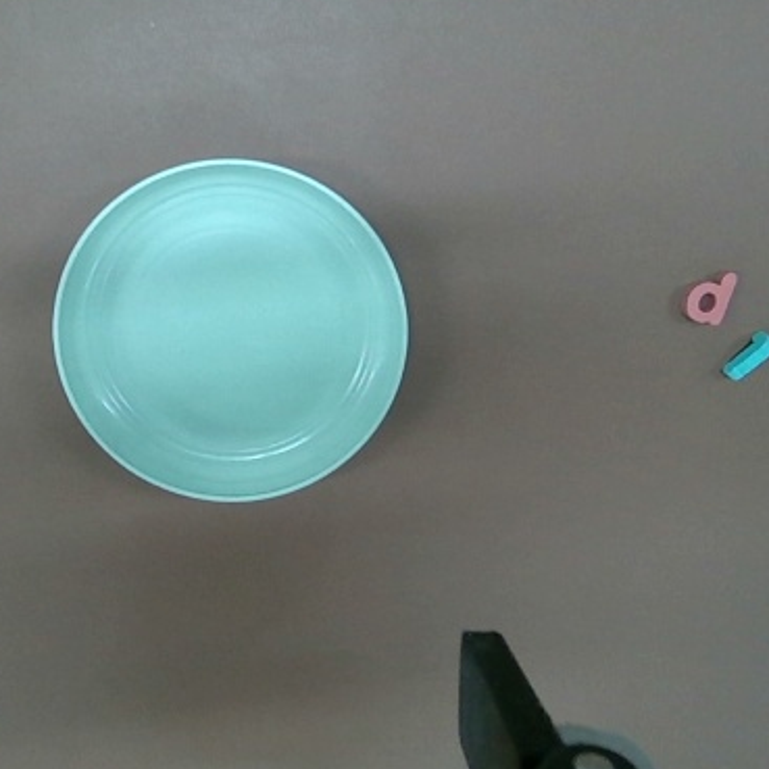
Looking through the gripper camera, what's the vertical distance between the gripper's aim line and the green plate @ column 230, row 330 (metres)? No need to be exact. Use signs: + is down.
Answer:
-0.04
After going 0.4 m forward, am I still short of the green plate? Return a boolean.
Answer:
False
